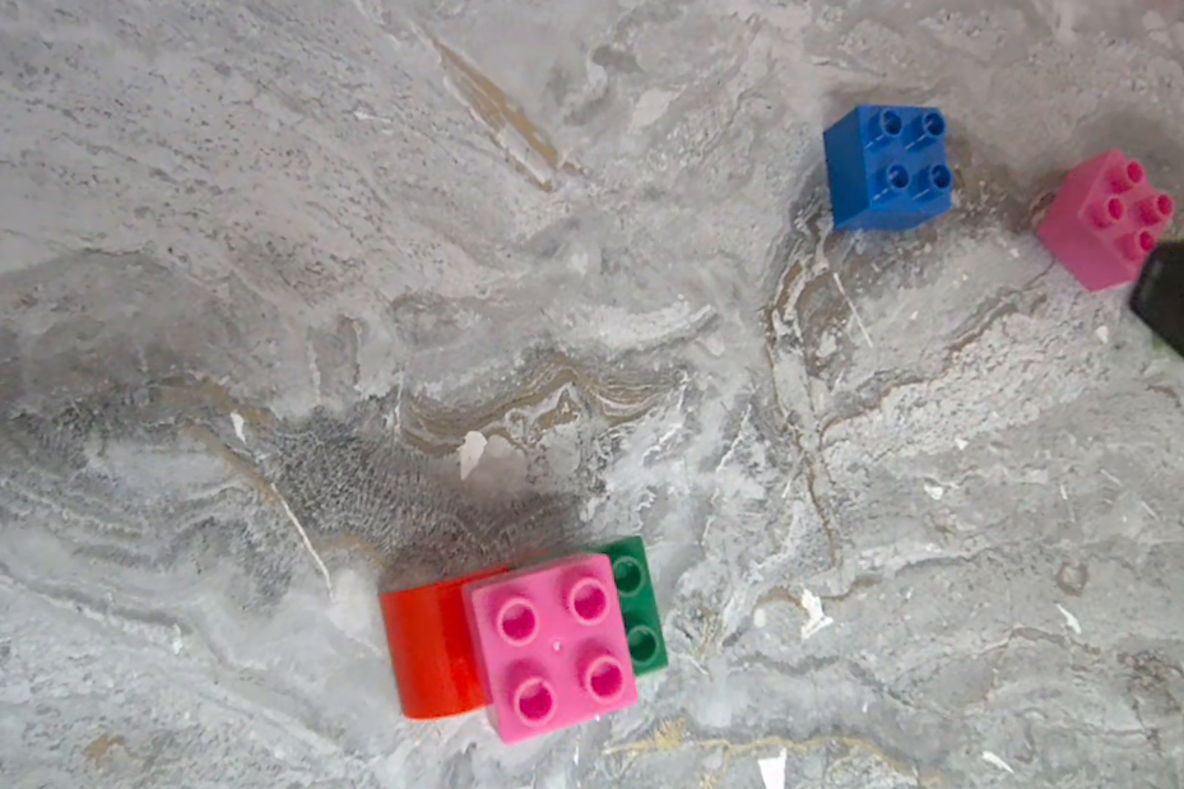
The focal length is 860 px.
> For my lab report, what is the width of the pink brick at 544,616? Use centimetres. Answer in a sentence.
I'd put it at 3.2 cm.
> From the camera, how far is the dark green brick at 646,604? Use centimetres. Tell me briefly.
Around 21.2 cm.
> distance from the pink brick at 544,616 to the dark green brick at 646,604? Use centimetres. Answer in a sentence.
I'd say 3.6 cm.
